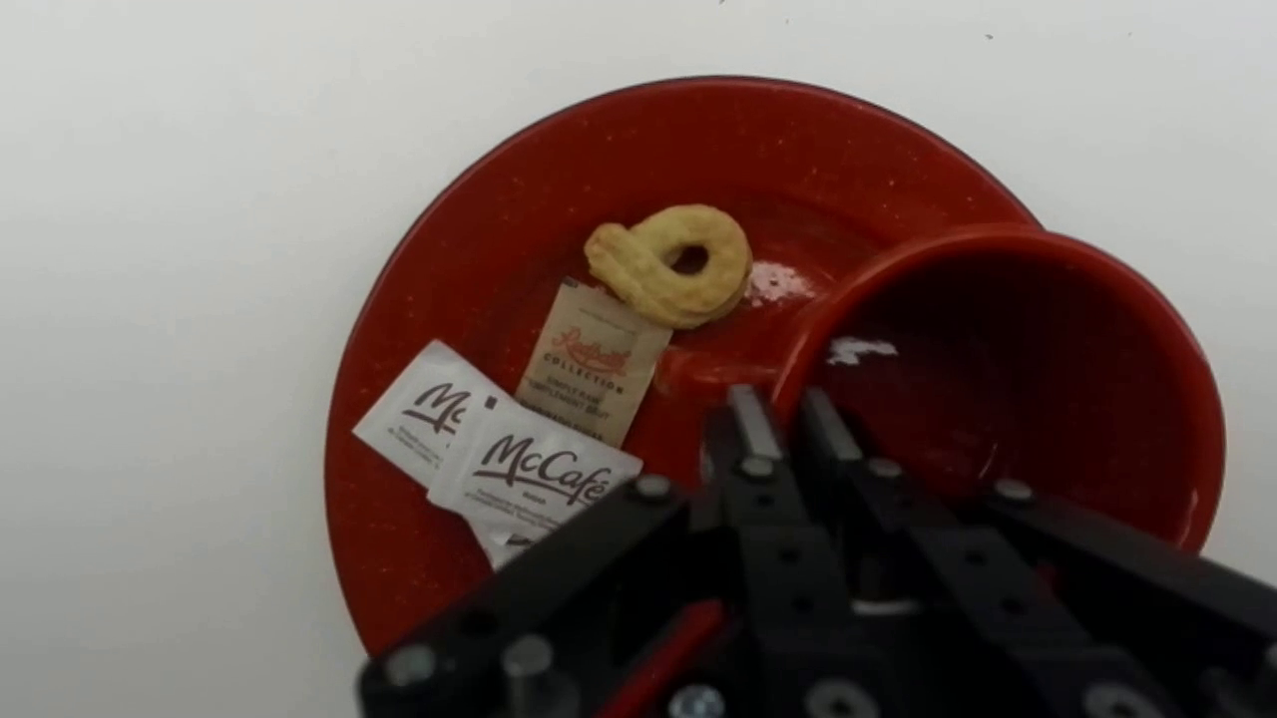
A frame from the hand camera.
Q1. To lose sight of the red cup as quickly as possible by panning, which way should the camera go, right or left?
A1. Left.

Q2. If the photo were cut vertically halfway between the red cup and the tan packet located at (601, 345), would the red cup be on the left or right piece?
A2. Right.

